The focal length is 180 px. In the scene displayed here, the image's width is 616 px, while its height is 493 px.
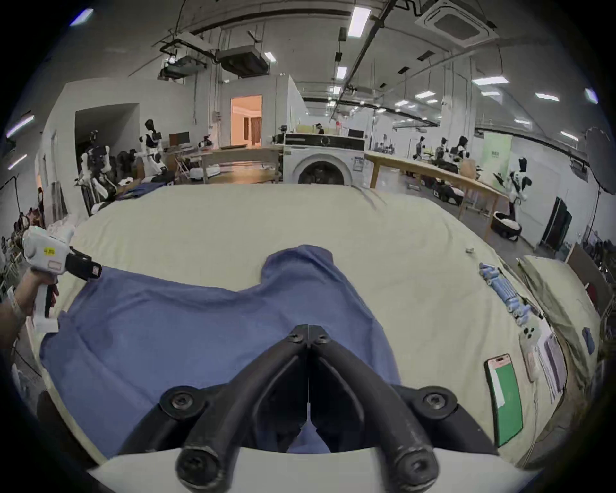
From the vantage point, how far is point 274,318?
9.27 inches

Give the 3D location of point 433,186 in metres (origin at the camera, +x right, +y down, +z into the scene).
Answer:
(2.980, -1.426, 3.506)

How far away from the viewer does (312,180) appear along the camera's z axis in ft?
4.367

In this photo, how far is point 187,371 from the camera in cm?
15.3

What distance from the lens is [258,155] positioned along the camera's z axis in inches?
52.05

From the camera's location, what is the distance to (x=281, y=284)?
0.282m

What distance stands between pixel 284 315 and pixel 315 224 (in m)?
0.311

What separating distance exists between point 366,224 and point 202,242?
17.85 inches

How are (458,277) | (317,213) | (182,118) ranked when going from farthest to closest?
(182,118) → (317,213) → (458,277)

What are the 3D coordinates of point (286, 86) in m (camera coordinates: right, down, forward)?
(-0.683, -5.105, 4.325)

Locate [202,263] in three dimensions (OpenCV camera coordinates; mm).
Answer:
(-217, 34, 334)

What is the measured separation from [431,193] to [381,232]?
4.384m

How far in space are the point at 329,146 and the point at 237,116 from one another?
598.3cm

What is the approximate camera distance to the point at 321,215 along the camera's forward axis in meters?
0.557

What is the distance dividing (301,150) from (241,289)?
1.167 m

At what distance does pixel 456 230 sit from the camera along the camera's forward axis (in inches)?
21.90

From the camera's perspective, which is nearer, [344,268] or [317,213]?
[344,268]

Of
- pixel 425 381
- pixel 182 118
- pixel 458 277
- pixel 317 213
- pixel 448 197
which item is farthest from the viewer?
pixel 182 118

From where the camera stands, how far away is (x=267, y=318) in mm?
234

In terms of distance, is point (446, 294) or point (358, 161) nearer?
point (446, 294)

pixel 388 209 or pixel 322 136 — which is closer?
pixel 388 209

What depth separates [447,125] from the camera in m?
3.902

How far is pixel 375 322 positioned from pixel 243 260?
0.268 m
